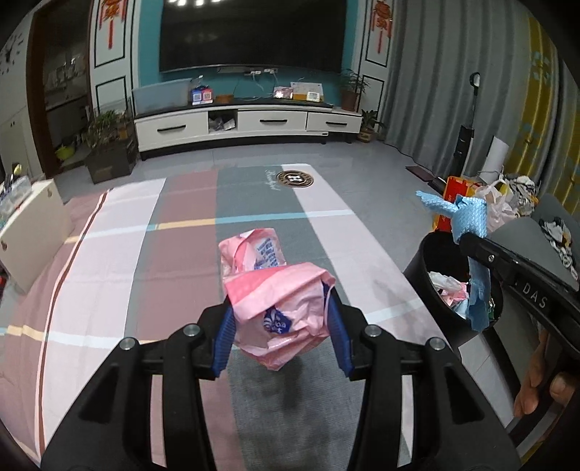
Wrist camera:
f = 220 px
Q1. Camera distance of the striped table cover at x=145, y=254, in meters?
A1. 0.290 meters

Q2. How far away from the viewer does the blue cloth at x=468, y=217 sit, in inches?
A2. 5.4 inches

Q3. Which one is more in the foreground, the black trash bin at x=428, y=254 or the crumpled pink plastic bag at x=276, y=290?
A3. the crumpled pink plastic bag

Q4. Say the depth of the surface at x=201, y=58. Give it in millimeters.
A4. 1336 millimeters

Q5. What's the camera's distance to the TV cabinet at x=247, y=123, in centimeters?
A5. 165.1 centimeters

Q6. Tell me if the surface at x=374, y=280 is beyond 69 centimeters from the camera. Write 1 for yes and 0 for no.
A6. 0

